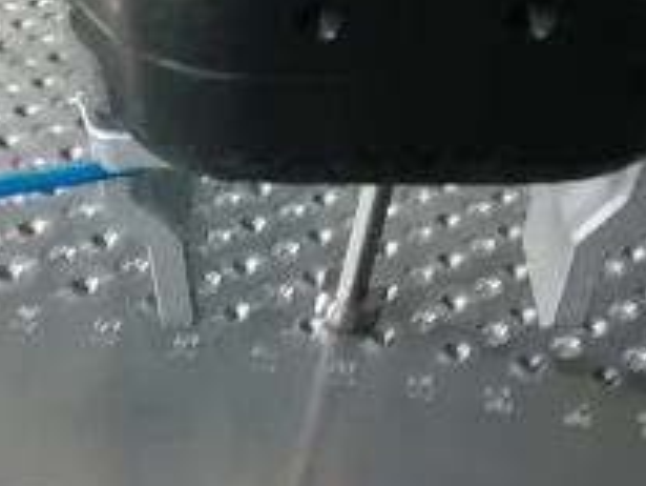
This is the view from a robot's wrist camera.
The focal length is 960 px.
How far does the camera sit from the thin post at (x=360, y=257) (mm)?
Answer: 246 millimetres
The point at (x=471, y=263) and the point at (x=80, y=291): which of them is farther from the lens?
Answer: the point at (x=471, y=263)
Depth reading at the point at (x=272, y=408) (mm)?
Answer: 225 millimetres
What is the Euclidean distance between the thin post at (x=360, y=257) and the point at (x=288, y=323) (mm)?
Answer: 26 millimetres
Taking the point at (x=442, y=418) as the reference, how far behind it is the point at (x=442, y=295) in depth (mm)?
Answer: 39 millimetres
In this picture, how far from the camera is the point at (x=474, y=339) (mm)?
Answer: 259 millimetres
How far off is the point at (x=474, y=339) from the point at (x=272, y=408) (mm)?
Answer: 64 millimetres
what depth is the point at (x=288, y=323) at
(in mm)
Answer: 251 millimetres
